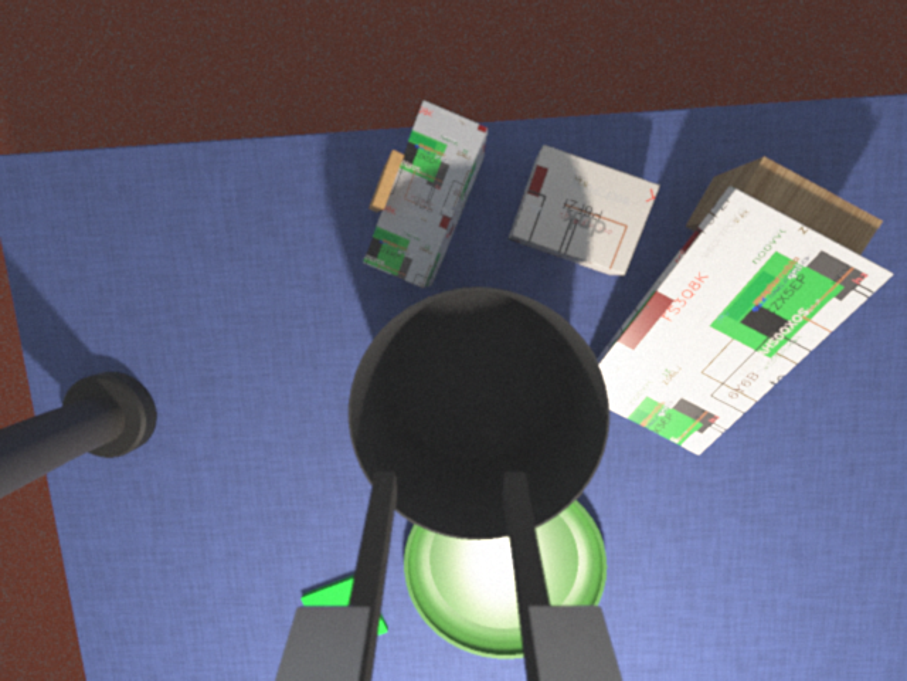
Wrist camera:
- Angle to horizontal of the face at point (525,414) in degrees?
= 0
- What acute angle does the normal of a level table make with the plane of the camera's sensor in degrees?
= 81
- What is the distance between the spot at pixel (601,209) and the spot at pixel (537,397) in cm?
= 19.0
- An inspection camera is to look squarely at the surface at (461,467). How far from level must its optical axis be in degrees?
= 3
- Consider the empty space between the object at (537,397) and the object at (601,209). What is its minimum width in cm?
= 4.8
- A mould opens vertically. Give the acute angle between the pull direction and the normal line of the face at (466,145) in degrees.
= 0
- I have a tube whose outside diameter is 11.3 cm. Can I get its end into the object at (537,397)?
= yep
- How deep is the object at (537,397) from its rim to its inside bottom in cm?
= 13.5
